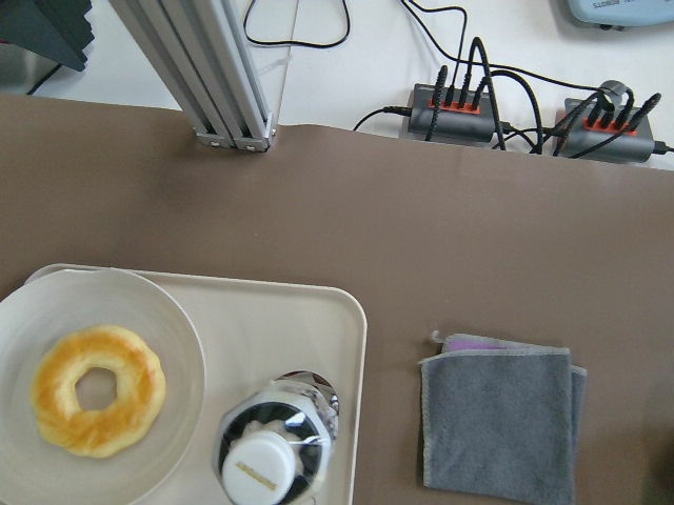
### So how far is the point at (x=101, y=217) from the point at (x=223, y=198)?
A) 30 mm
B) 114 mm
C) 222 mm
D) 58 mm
B

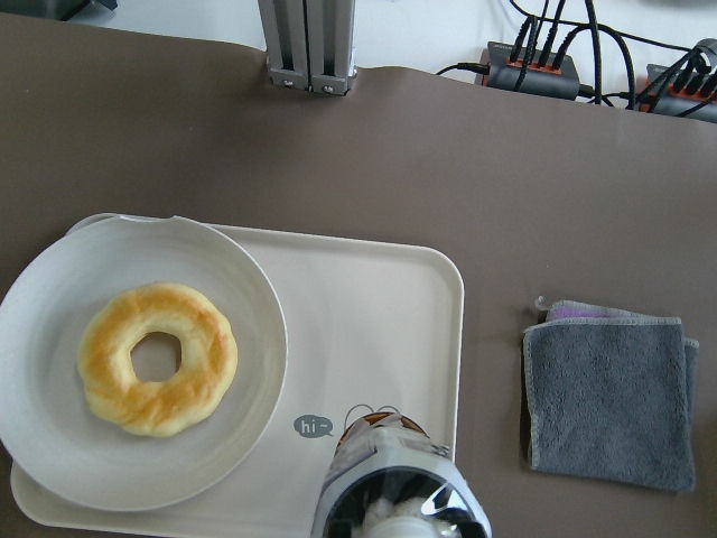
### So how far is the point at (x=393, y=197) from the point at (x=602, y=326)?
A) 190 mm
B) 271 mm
A

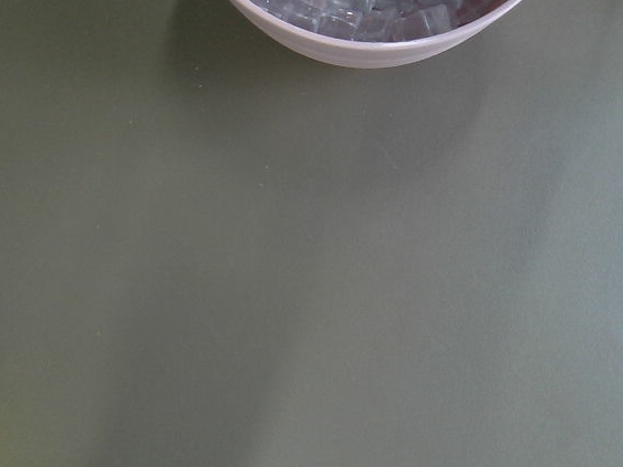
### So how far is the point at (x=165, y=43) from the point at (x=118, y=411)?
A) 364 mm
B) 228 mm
B

